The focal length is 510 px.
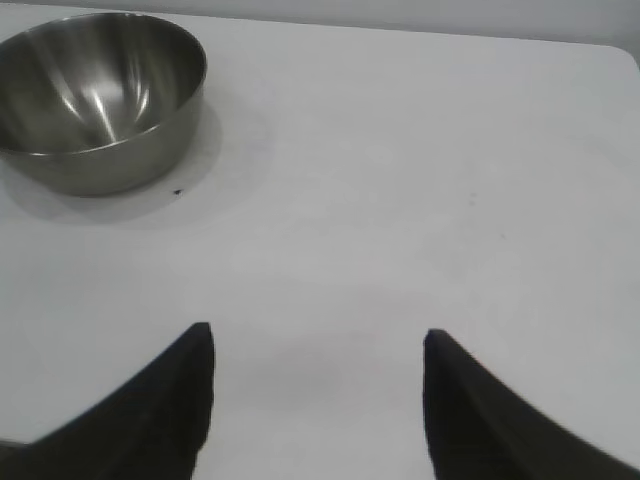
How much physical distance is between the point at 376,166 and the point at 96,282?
0.845 ft

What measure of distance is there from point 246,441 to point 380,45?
48.0 centimetres

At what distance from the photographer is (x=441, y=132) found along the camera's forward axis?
508 millimetres

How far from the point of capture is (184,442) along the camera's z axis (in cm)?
9.9

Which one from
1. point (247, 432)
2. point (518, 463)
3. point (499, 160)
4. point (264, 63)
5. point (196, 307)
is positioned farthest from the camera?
point (264, 63)

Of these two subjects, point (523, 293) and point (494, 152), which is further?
point (494, 152)

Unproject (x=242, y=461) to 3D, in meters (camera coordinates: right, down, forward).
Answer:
(-0.048, 0.137, 0.306)

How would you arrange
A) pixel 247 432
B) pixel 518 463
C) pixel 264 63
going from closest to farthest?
pixel 518 463 → pixel 247 432 → pixel 264 63

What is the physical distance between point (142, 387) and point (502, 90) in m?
0.546

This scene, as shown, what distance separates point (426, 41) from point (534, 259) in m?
0.337

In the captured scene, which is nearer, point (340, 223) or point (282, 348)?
point (282, 348)

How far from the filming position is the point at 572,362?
1.130ft

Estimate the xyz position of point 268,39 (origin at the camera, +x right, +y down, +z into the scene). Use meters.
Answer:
(-0.067, -0.234, 0.633)

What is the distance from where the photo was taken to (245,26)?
65.5cm

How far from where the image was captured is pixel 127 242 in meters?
0.421

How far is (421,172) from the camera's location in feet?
1.542

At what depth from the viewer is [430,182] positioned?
0.462m

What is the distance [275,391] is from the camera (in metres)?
0.334

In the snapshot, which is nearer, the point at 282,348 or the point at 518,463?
the point at 518,463

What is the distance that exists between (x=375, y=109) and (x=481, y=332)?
0.271 meters

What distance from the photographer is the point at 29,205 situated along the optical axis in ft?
1.477

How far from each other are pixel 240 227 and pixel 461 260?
0.181m

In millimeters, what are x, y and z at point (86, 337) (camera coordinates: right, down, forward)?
(-166, 76, 363)
